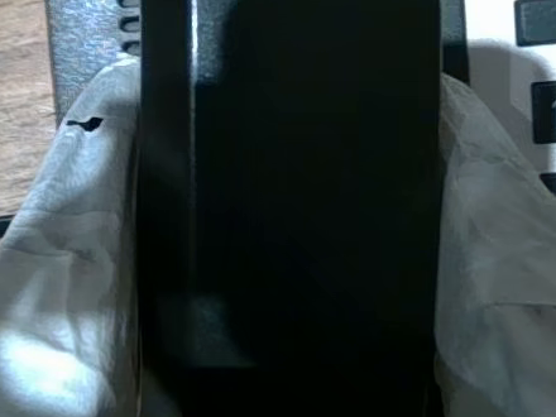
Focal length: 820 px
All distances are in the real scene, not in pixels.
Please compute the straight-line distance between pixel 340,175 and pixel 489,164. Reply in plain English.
Roughly 2.0 cm.

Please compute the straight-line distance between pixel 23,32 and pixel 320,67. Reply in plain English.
Roughly 9.8 cm.

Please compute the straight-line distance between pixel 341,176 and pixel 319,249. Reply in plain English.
Roughly 1.0 cm.

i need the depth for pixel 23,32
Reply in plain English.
The camera is 18.0 cm from pixel 23,32.

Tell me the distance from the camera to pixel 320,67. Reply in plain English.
10.9 cm, roughly.

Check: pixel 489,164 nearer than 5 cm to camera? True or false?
false

